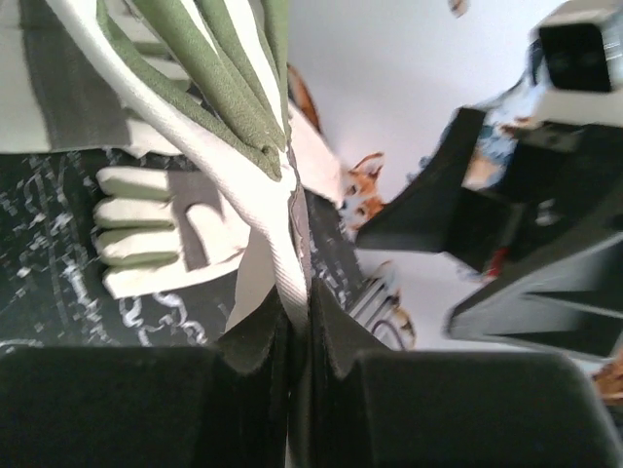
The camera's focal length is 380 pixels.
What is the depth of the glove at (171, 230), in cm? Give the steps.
Real span ~ 13.7 cm
Opposite edges: (171, 171), (171, 289)
Span in the image = 289 - 171 = 118 px
Distance from the camera = focal length * real span / span in the image = 380 * 13.7 / 118 = 44.1 cm
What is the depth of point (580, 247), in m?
0.15
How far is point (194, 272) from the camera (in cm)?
43.2
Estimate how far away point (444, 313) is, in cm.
74.7
